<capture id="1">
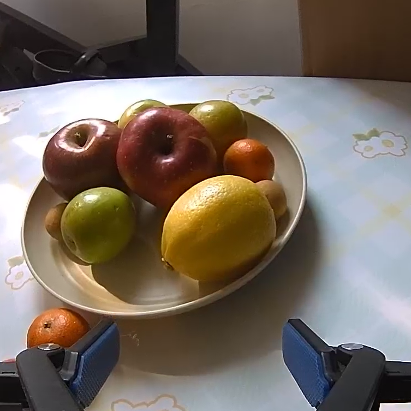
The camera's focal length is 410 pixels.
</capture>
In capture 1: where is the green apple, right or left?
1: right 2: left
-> 2: left
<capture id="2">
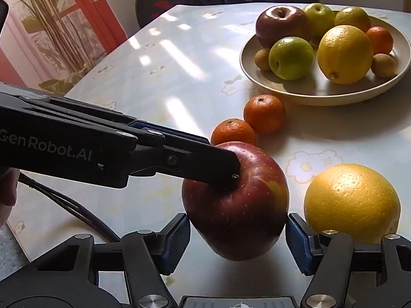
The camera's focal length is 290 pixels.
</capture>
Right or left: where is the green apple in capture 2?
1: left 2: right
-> 2: right
